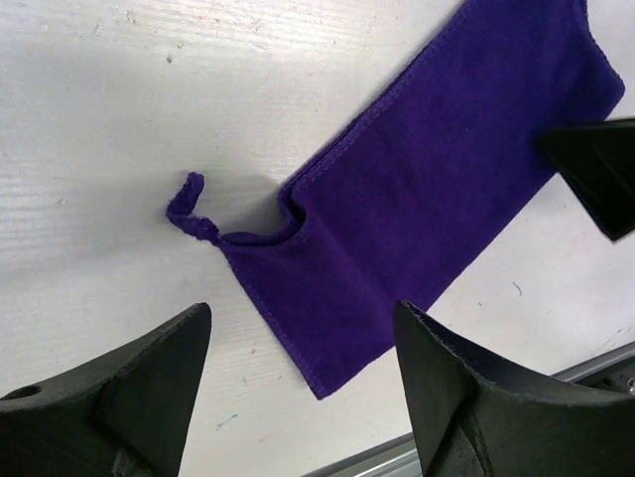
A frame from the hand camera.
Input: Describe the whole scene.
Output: A purple cloth lies on a pale, scuffed surface, with one corner twisted and a fold along its edge. Two dark gripper fingers reach in from the bottom, and another dark, pointed object enters from the right. A metallic edge runs along the bottom right.
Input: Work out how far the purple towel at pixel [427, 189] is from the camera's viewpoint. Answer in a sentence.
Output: The distance between the camera and the purple towel at pixel [427, 189] comes out to 23.6 centimetres.
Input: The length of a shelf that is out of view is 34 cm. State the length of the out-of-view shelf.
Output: The shelf is 34 cm long.
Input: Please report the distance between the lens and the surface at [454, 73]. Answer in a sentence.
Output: The camera sees the surface at [454, 73] at a depth of 21.4 centimetres.
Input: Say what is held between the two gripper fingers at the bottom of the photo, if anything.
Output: Nothing; they are open.
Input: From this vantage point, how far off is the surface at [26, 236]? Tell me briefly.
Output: The surface at [26, 236] sits 15.6 centimetres from the camera.
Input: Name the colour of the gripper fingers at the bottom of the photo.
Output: Black
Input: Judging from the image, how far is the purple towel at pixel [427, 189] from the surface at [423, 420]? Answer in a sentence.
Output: The purple towel at pixel [427, 189] and the surface at [423, 420] are 15.5 centimetres apart.
